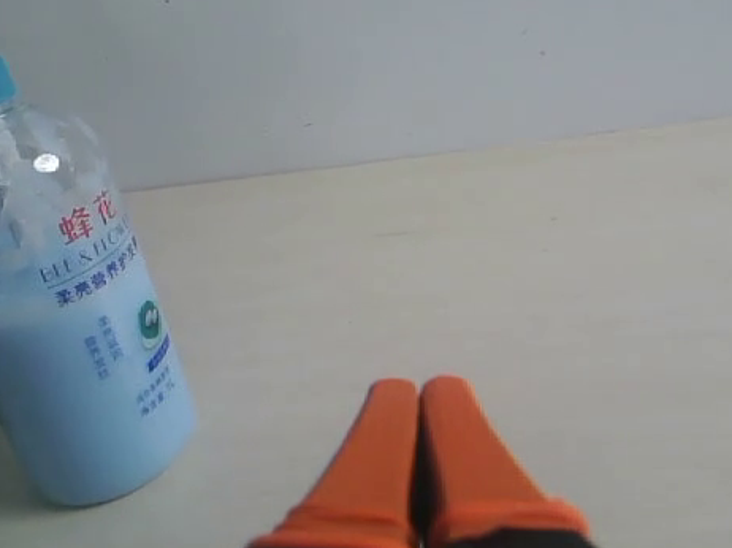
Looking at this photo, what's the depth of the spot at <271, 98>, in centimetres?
It's 68.9 centimetres away.
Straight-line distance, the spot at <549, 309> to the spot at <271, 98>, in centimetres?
~33.7 centimetres
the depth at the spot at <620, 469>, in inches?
Approximately 14.5 inches.
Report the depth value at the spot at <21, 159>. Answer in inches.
Somewhere near 13.2 inches.
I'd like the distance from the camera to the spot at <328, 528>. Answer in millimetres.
It's about 79 millimetres away.
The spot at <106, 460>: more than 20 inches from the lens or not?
No
